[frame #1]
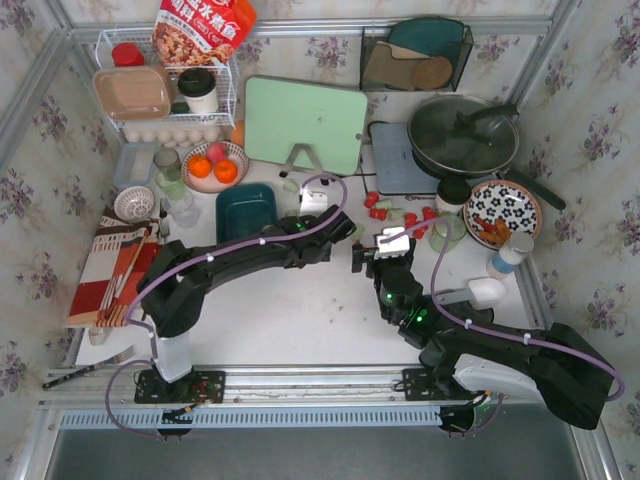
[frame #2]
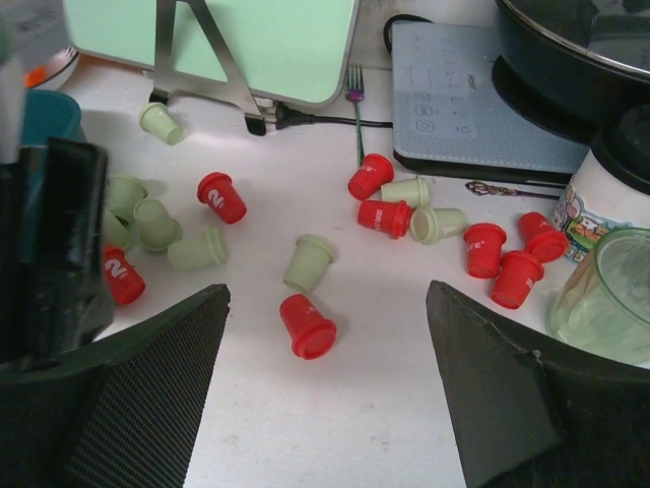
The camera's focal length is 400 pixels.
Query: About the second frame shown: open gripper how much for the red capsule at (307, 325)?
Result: Looks like 3.0 centimetres.
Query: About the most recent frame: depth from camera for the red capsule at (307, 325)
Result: Looks like 28.7 centimetres.
